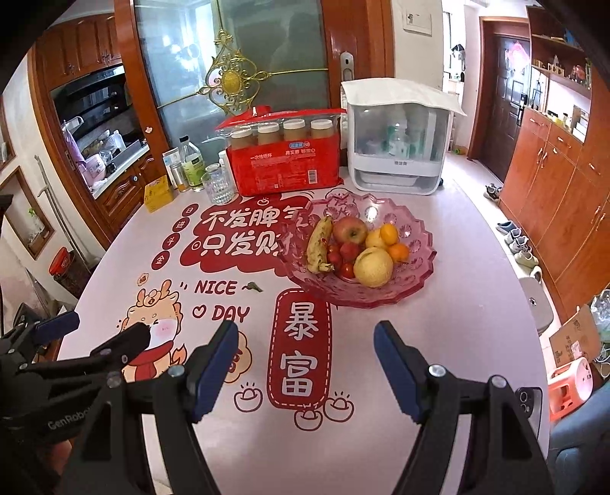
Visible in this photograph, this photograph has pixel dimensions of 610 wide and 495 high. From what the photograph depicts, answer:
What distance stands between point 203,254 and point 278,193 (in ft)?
0.893

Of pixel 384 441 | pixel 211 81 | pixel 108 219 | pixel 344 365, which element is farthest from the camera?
pixel 108 219

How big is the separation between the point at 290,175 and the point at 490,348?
1.973 ft

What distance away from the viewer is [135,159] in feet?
4.300

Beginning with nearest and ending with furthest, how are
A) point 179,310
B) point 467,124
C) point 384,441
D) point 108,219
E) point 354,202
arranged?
1. point 384,441
2. point 179,310
3. point 354,202
4. point 108,219
5. point 467,124

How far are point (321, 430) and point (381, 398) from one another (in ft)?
0.310

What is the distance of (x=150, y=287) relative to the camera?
452 millimetres

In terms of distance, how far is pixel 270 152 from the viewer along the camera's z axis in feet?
1.740

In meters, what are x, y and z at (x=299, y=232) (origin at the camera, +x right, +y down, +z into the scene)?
(-0.012, -0.056, 0.443)

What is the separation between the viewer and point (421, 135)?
45.7 centimetres

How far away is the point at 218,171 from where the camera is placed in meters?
0.677

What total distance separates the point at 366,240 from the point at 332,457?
36.9cm

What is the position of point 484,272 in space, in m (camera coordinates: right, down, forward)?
(0.382, 0.023, 0.390)

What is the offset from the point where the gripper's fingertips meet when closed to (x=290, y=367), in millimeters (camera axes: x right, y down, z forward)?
(-24, 121, 196)

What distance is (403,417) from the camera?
0.833ft

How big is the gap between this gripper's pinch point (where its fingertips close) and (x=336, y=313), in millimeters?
260

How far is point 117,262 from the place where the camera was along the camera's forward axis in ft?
1.730

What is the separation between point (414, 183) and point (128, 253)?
850 millimetres

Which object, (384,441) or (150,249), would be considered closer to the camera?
(384,441)

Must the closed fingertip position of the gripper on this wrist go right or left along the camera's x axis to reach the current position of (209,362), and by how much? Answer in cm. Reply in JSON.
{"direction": "left", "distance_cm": 4.1}

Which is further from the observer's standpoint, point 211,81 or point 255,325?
point 211,81

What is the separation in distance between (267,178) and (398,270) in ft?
1.339

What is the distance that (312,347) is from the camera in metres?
0.344

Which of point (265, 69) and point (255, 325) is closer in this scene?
point (255, 325)

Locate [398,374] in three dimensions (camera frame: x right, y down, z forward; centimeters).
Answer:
(4.0, 4.8, 8.7)

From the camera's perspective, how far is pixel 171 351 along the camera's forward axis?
34.9 cm

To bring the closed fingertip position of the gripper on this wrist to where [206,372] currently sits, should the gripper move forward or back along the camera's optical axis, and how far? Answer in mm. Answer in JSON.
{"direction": "back", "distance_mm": 49}
